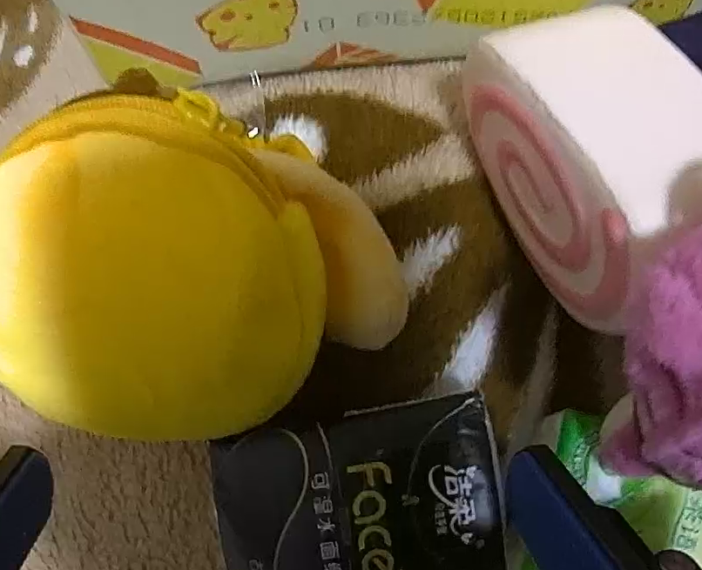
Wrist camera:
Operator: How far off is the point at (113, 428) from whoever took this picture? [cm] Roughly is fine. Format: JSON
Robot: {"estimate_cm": 11}
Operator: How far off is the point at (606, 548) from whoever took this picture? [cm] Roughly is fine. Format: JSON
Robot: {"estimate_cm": 7}
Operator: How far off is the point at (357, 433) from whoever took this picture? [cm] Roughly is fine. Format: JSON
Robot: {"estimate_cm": 11}
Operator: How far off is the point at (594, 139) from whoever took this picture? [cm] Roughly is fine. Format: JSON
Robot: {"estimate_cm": 10}
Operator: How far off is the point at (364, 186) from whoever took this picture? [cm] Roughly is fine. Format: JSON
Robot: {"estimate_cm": 15}
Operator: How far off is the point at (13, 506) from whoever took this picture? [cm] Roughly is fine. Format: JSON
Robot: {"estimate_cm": 8}
